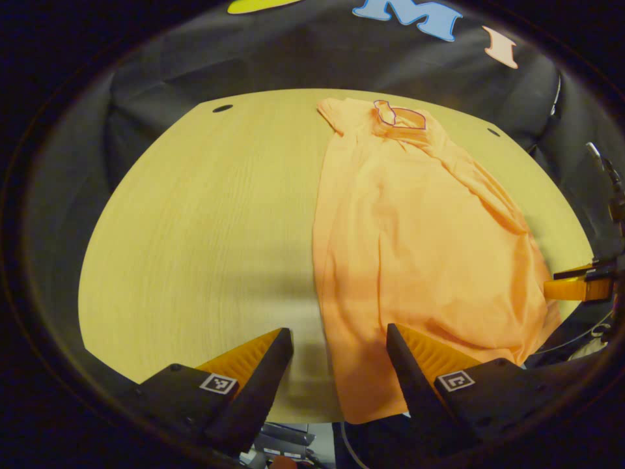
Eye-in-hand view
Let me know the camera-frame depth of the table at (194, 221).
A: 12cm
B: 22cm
B
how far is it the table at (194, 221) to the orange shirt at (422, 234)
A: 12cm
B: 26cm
B
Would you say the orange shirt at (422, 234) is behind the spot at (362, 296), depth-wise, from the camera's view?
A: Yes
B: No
A
